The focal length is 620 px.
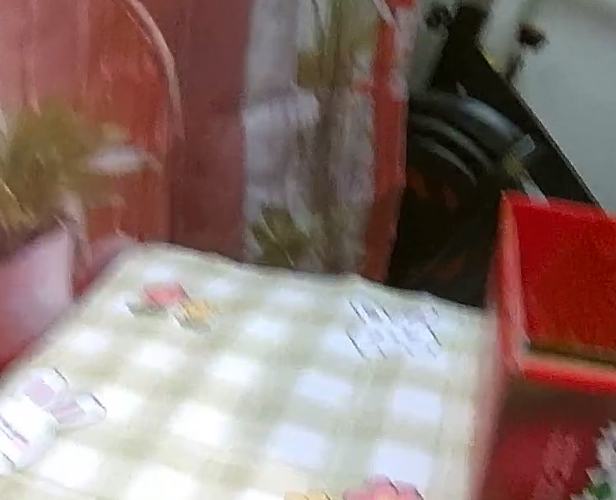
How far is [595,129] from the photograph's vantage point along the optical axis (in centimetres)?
120.7

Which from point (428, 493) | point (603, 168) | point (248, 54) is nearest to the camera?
point (428, 493)

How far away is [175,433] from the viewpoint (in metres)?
0.380

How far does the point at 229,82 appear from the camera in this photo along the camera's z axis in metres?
0.686

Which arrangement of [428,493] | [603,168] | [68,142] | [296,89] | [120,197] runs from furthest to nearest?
[603,168] → [296,89] → [120,197] → [68,142] → [428,493]

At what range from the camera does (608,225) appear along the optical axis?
16.15 inches

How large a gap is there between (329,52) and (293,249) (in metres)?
0.280

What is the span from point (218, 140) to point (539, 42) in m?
0.611

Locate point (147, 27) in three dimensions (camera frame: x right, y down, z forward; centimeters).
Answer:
(-15.9, -21.6, 55.9)

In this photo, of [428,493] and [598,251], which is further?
[598,251]

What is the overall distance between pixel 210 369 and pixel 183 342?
0.138 ft

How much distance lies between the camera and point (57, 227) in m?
0.534

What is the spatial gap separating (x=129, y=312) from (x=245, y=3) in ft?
1.198

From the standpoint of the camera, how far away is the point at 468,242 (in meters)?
1.138

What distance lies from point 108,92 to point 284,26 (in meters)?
0.270

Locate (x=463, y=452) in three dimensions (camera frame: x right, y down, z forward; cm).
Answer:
(9.6, 12.6, 36.6)

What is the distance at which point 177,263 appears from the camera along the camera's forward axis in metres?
0.605

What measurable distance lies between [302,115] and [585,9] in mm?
740

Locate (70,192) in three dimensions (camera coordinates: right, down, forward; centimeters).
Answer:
(-21.6, -5.9, 53.7)

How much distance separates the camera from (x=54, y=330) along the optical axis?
0.548 m

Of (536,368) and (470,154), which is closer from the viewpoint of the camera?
(536,368)

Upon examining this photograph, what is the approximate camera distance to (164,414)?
0.397m
